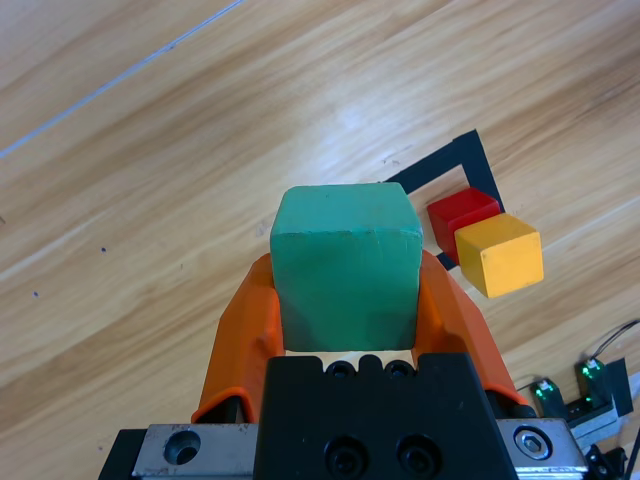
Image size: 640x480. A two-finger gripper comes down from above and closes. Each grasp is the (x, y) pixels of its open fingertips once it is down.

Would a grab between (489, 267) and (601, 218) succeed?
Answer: No

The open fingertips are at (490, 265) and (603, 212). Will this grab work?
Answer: No

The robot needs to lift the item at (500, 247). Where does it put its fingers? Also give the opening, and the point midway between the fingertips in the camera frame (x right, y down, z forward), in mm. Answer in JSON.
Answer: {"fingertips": [[428, 253], [545, 237]], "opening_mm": 89, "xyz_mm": [121, 1, 281]}

